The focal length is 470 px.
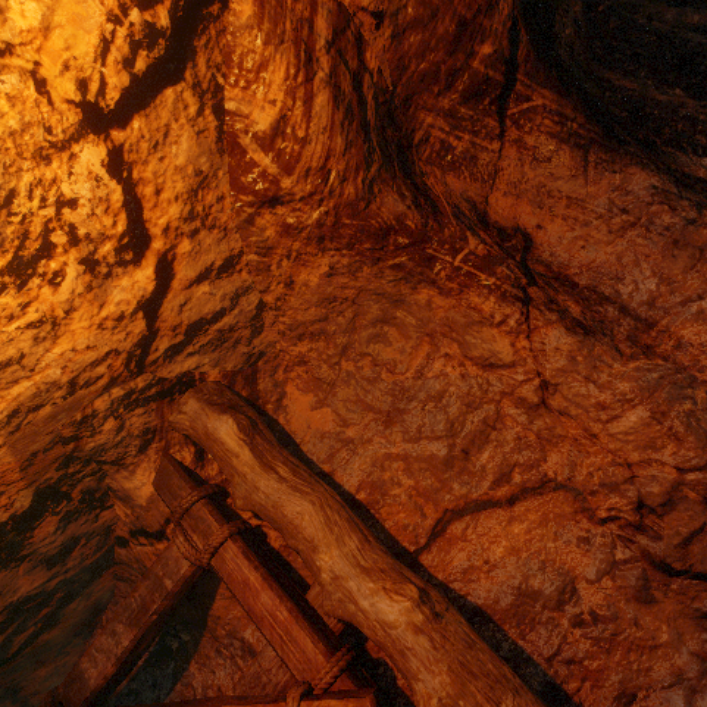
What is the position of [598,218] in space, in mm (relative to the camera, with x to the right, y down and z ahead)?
(1418, -781, 2685)

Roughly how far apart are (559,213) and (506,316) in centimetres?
82

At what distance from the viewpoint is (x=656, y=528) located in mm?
2357

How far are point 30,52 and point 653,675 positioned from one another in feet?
11.8

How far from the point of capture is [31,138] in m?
1.57

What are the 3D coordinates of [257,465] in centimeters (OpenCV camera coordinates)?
(-50, 58, 247)

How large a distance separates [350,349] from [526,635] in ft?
6.05

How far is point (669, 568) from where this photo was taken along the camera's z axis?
2.35 meters

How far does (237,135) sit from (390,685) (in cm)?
283

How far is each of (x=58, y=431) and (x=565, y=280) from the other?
110 inches

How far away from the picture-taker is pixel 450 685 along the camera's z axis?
5.90ft

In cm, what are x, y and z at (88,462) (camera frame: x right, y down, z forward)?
(-143, 59, 258)

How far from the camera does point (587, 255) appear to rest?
2739mm

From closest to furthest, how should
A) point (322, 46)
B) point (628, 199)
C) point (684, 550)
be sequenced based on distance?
point (322, 46) < point (684, 550) < point (628, 199)

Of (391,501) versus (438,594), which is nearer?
(438,594)

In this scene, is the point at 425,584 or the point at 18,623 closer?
the point at 425,584

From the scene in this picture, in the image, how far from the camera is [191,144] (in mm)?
2002

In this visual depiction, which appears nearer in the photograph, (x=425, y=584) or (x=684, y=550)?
(x=425, y=584)

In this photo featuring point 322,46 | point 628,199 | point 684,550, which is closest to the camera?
point 322,46

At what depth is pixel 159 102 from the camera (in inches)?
71.9

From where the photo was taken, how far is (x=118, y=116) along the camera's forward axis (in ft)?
5.77

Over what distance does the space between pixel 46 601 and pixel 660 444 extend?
3.52m

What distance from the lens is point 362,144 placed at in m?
2.34
